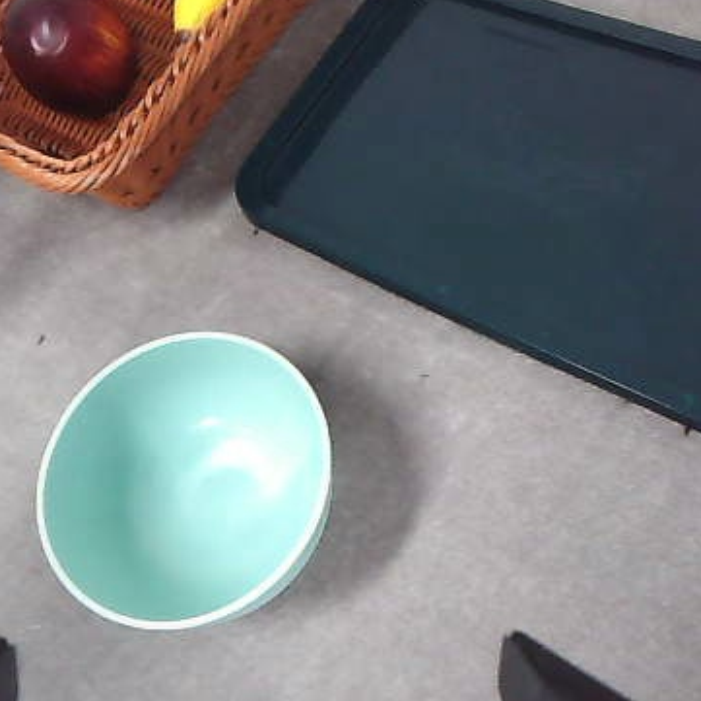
In 3D, how far are the fingertips from the dark flat tray at x=575, y=183 in mm? Tell me briefly.
Answer:
The dark flat tray at x=575, y=183 is located 329 millimetres from the end effector's fingertips.
